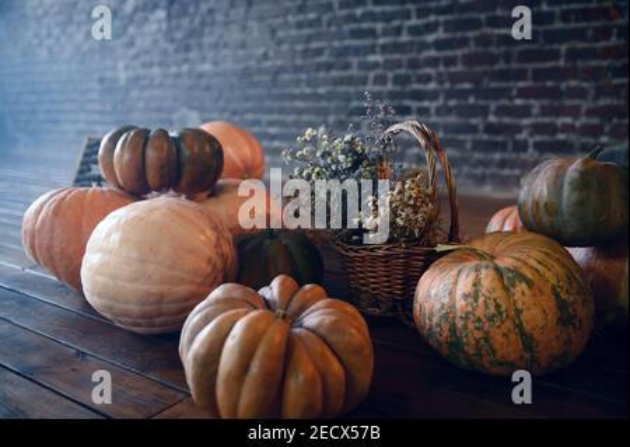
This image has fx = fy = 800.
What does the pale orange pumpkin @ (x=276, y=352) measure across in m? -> 0.28 meters
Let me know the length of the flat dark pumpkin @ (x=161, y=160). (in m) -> 0.27 meters
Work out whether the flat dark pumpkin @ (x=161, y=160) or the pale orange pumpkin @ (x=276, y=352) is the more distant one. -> The flat dark pumpkin
